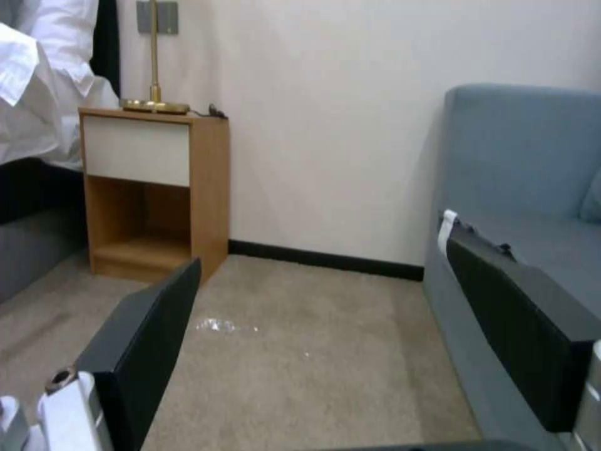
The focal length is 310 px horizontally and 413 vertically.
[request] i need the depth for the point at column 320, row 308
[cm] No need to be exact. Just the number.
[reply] 102
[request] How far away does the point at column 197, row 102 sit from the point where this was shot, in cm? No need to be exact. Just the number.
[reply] 126
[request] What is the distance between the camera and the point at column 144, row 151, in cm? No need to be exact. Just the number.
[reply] 97
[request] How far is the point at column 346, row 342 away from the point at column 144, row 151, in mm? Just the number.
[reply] 757
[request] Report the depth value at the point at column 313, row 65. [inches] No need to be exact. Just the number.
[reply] 46
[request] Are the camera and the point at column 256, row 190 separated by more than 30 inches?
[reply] Yes
